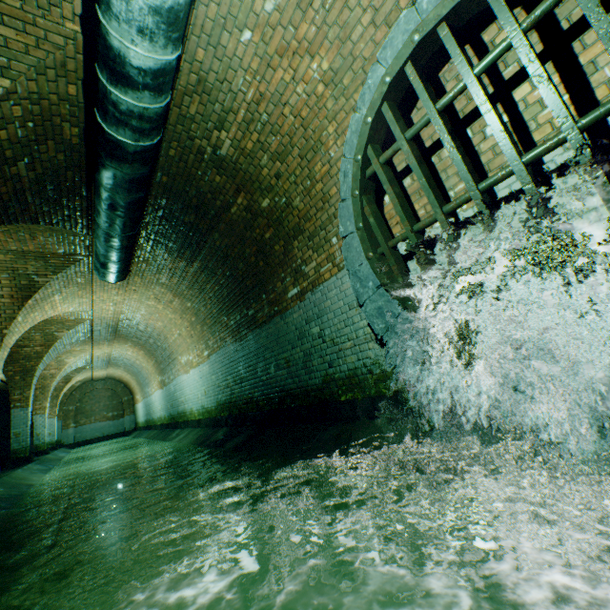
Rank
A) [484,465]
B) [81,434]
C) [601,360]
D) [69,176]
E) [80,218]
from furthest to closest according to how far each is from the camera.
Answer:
[81,434]
[80,218]
[69,176]
[484,465]
[601,360]

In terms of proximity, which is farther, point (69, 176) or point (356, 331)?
point (69, 176)

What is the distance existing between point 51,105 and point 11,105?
1.23 feet

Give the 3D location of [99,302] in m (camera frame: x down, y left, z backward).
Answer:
(-0.07, 6.33, -9.40)

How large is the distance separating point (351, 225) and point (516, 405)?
2.31 meters

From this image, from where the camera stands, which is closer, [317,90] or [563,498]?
[563,498]

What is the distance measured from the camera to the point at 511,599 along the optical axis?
120 centimetres

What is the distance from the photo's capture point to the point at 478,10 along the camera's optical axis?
2.15 metres

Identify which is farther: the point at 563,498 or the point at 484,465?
the point at 484,465

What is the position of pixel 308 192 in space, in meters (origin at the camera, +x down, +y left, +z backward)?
(-1.59, -0.05, -4.28)

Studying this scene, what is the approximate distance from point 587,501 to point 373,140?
2938 millimetres

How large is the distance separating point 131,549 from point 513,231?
4.10m

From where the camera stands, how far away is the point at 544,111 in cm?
223

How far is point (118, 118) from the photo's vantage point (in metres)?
3.05

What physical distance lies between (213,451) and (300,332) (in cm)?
305

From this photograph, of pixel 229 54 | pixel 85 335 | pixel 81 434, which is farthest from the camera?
pixel 81 434

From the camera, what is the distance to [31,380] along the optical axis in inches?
424

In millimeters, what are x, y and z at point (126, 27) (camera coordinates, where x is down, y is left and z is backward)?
(-2149, 1382, -2359)

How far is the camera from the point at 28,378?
10.7 meters

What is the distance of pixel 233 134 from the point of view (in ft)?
14.0

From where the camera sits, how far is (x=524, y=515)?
154 cm

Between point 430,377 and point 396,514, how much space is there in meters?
1.21

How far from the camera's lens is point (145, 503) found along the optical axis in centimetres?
389
